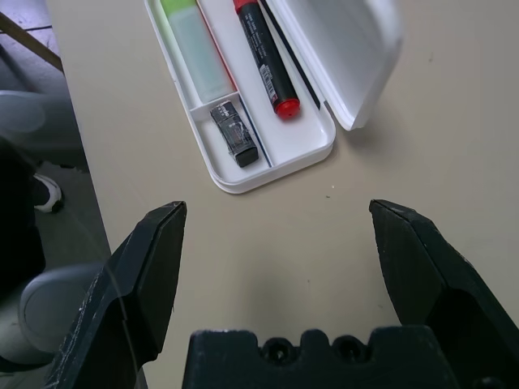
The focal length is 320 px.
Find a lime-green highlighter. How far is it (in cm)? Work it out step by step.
Pixel: (208, 72)
Edges: (181, 52), (212, 39)
Apparent size = sqrt((212 - 181)^2 + (52 - 39)^2) = 34 px
Physical size ≈ 2.5 cm
Distance from the camera = focal length * physical size / apparent size = 320 * 2.5 / 34 = 23.5 cm
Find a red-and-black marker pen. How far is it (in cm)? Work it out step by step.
Pixel: (284, 99)
Edges: (256, 61), (278, 52)
Apparent size = sqrt((278 - 256)^2 + (61 - 52)^2) = 24 px
Physical size ≈ 1.6 cm
Distance from the camera = focal length * physical size / apparent size = 320 * 1.6 / 24 = 21.3 cm
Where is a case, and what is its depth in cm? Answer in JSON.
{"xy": [339, 46], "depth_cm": 19.7}
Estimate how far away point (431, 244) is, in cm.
8.8
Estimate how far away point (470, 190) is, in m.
0.203
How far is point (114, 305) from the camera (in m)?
0.073
